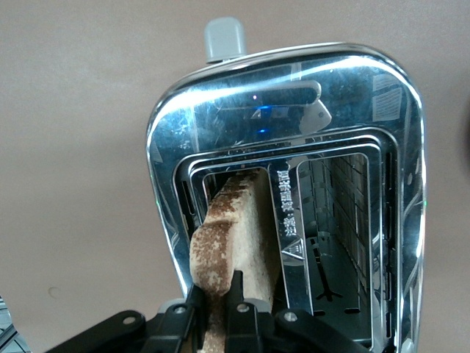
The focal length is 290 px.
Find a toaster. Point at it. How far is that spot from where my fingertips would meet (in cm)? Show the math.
Where the fingertips would meet: at (219, 287), depth: about 16.4 cm
Toaster: at (325, 117), depth: about 14.0 cm
Forward = object depth - fingertip depth = 14.0 - 16.4 = -2.4 cm
Right of the fingertips: about 5.4 cm
Down from the fingertips: about -9.3 cm
Total distance = sqrt(forward^2 + right^2 + down^2) = sqrt((-2.4)^2 + 5.4^2 + (-9.3)^2) = 11.0 cm
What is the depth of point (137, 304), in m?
0.428
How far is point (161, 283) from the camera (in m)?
0.411
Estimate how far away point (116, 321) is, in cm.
10.8
